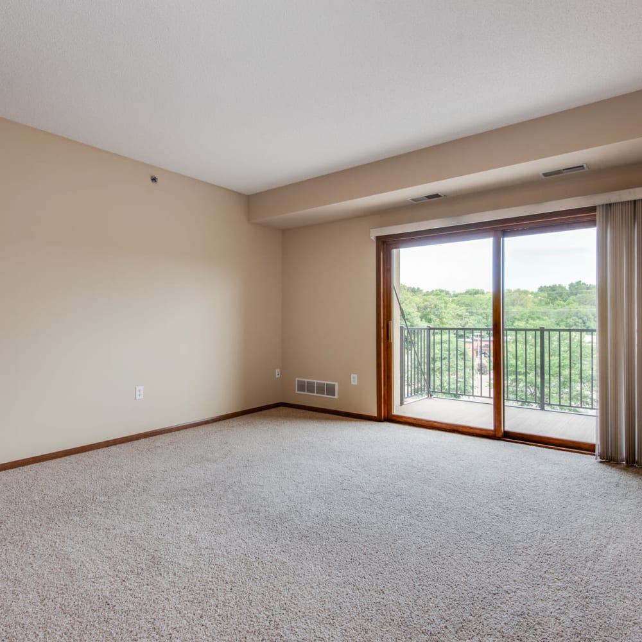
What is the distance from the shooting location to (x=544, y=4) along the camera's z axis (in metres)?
1.92

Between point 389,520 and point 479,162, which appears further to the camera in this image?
point 479,162

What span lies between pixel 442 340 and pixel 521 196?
5.56 feet

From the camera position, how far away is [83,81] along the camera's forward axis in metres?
2.52

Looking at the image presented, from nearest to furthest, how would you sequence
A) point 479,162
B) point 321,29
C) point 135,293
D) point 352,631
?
point 352,631 → point 321,29 → point 479,162 → point 135,293

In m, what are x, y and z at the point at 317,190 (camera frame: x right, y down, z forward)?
(-0.03, -1.29, 4.20)

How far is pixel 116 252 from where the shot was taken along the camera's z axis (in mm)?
3662

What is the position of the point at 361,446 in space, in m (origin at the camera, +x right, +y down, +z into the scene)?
(0.34, 1.06, 3.57)

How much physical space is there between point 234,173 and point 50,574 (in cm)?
346

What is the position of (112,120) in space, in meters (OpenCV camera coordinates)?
(-1.49, -1.43, 3.02)

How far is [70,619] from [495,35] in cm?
312

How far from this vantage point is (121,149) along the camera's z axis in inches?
140

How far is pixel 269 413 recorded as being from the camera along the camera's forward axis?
4879 millimetres

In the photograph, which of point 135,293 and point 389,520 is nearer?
point 389,520

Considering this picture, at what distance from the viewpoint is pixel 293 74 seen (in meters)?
2.45

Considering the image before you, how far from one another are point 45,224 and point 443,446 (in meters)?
3.61

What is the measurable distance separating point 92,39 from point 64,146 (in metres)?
1.43

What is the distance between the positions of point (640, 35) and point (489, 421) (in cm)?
315

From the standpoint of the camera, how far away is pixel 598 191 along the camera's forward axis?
3.21 meters

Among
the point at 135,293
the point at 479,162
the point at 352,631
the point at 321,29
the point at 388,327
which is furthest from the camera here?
the point at 388,327

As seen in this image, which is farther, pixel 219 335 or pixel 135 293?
pixel 219 335

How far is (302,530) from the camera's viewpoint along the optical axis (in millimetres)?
2137

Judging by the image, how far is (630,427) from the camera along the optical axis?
307 centimetres
